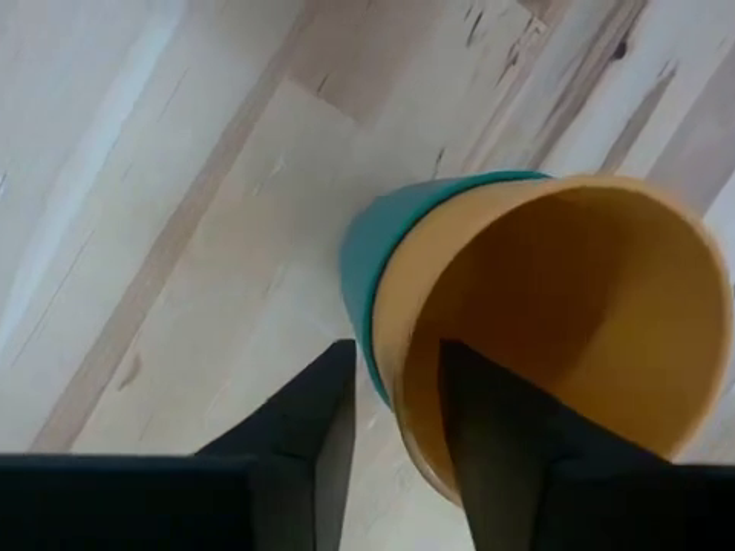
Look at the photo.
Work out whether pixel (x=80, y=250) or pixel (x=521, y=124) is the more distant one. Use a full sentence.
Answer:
Of pixel (x=80, y=250) and pixel (x=521, y=124), the one farther from the camera is pixel (x=521, y=124).
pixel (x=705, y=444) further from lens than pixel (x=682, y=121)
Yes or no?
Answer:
Yes.
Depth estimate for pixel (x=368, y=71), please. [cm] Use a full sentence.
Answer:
The camera sees pixel (x=368, y=71) at a depth of 21.1 centimetres.
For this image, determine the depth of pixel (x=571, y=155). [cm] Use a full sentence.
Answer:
From the viewpoint of this photo, pixel (x=571, y=155) is 24.2 centimetres away.
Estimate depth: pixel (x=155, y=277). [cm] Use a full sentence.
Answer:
In this image, the depth of pixel (x=155, y=277) is roughly 20.9 centimetres.
